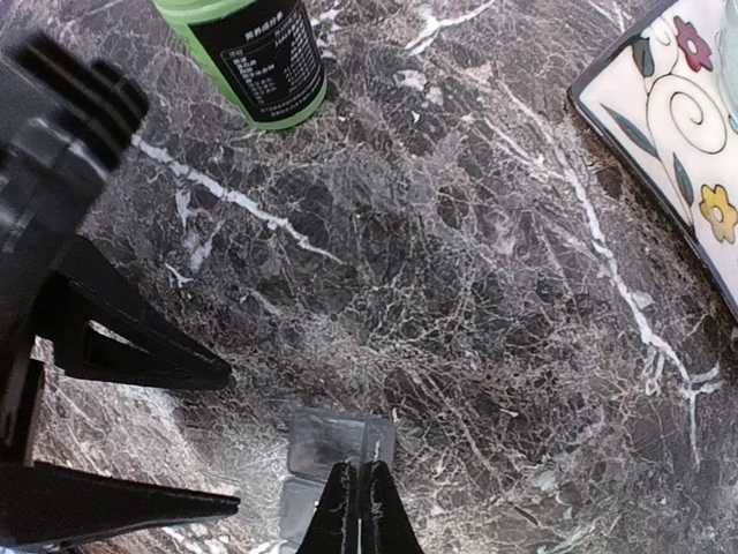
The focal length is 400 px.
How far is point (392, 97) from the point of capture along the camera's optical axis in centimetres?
17.9

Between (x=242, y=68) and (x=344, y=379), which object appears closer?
(x=242, y=68)

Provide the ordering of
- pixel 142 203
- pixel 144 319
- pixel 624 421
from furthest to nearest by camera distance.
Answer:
1. pixel 142 203
2. pixel 624 421
3. pixel 144 319

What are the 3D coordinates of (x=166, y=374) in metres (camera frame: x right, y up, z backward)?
(-0.074, -0.037, -0.138)

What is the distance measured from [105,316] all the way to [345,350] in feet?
0.319

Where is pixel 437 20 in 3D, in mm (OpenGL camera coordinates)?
(44, 142, -183)

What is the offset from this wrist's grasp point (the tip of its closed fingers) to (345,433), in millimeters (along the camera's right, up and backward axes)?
(-5, 0, -31)

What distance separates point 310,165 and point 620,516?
0.764ft

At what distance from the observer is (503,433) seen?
0.155 metres

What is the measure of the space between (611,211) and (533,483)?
0.132 metres

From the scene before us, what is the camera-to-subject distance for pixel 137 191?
0.616 ft

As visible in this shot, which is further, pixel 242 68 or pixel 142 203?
pixel 142 203

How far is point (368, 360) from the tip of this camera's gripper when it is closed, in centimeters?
7.4

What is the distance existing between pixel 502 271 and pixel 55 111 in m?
0.164

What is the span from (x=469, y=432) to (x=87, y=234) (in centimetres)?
22.4

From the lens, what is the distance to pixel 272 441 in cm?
16.5

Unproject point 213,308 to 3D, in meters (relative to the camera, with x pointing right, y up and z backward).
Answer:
(-0.067, -0.014, -0.175)

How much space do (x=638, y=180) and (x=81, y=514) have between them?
25.2 cm

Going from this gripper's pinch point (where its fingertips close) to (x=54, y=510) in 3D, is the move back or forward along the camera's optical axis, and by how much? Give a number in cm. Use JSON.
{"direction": "back", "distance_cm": 3.3}

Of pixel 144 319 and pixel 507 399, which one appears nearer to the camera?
pixel 144 319

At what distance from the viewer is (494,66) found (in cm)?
17.6

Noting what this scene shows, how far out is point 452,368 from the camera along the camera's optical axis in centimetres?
16.1

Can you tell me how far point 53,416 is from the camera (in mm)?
177

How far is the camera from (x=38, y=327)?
10.4 cm

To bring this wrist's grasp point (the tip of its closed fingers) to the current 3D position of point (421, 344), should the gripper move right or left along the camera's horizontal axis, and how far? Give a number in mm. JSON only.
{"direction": "right", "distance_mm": 26}

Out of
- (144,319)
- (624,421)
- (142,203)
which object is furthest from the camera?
(142,203)

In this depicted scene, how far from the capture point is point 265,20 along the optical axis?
111 mm
